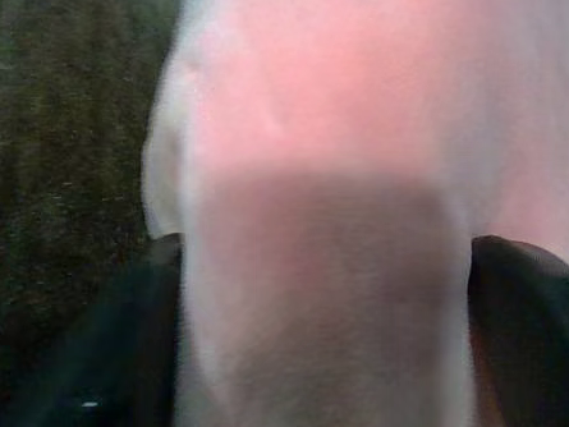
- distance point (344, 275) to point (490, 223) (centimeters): 4
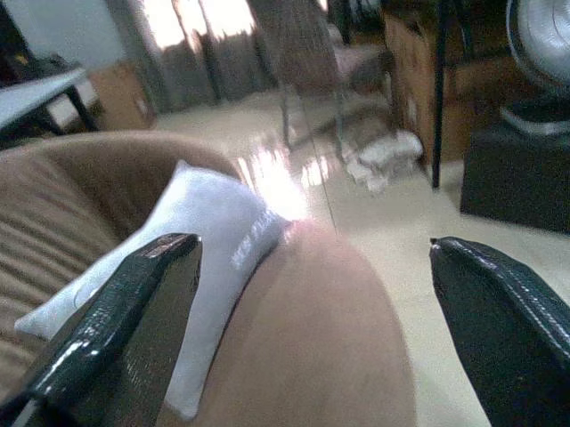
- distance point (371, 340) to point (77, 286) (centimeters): 42
